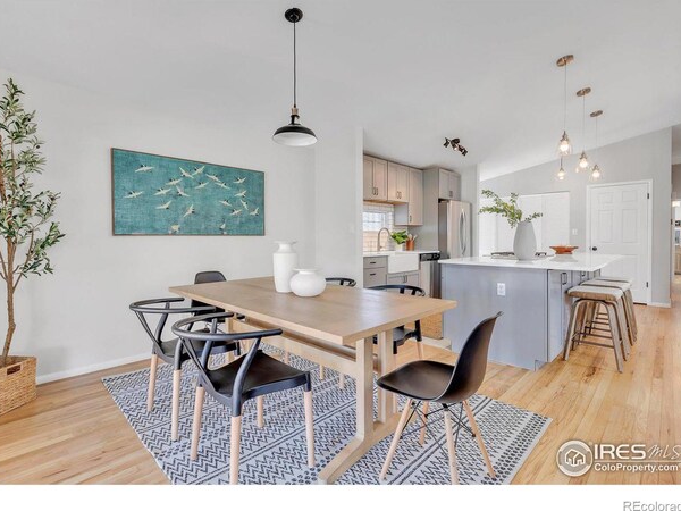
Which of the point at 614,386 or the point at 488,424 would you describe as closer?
the point at 488,424

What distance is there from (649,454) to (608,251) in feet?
17.4

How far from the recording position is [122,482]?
5.16ft

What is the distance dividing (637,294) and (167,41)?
23.6 ft

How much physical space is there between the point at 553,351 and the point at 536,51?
2.51 metres

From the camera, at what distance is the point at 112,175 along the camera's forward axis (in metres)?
2.91

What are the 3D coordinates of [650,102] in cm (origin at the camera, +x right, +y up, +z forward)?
(392, 193, 457)

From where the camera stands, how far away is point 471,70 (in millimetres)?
3157

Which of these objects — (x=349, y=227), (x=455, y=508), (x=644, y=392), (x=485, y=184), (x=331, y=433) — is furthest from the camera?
(x=485, y=184)

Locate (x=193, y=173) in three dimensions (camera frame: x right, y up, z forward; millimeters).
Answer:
(-1427, 798, 3391)

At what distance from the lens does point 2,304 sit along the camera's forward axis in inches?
97.1

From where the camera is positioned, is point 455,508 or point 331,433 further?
point 331,433

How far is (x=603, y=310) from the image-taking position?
200 inches

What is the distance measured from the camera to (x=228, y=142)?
366 centimetres

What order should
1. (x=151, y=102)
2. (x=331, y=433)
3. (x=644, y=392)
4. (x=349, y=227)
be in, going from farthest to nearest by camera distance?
(x=349, y=227) > (x=151, y=102) > (x=644, y=392) > (x=331, y=433)

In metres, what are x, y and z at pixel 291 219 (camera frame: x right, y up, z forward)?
(-0.60, 0.43, 4.24)

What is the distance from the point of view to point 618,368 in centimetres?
290

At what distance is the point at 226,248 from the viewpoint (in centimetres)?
368

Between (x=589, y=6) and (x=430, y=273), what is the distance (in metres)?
3.67

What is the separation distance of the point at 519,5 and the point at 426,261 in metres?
3.55

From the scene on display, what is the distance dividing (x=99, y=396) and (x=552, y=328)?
344 centimetres

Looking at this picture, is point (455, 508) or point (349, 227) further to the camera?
point (349, 227)

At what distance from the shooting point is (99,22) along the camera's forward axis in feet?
6.77
